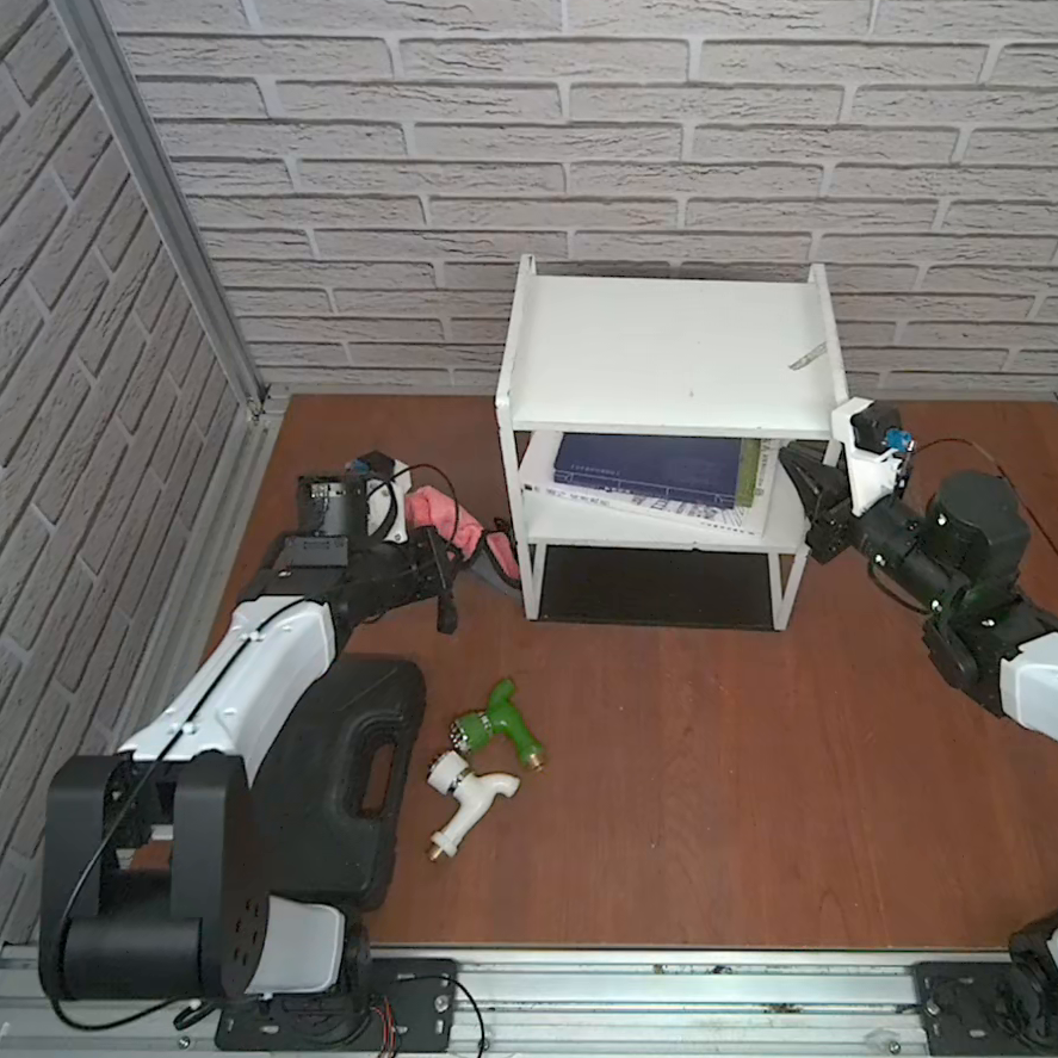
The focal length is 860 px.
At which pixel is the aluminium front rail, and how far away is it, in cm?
(577, 1013), 77.0 cm
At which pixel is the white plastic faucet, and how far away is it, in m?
(471, 792), 0.860 m
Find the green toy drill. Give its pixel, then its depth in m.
(471, 731), 0.883 m
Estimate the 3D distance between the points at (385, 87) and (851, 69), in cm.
49.6
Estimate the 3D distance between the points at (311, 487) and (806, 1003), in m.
0.625
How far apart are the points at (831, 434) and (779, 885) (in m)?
0.445
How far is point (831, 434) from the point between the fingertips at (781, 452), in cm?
10.4
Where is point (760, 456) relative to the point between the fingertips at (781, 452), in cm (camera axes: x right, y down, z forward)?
-0.3, 0.1, 10.4
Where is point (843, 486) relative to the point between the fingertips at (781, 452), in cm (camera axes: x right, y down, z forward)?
3.3, 3.0, -9.5
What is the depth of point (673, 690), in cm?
94.9
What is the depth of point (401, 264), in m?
1.104
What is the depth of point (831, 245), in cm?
108.1
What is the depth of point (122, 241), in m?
0.953
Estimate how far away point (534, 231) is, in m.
1.063
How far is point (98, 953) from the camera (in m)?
0.428
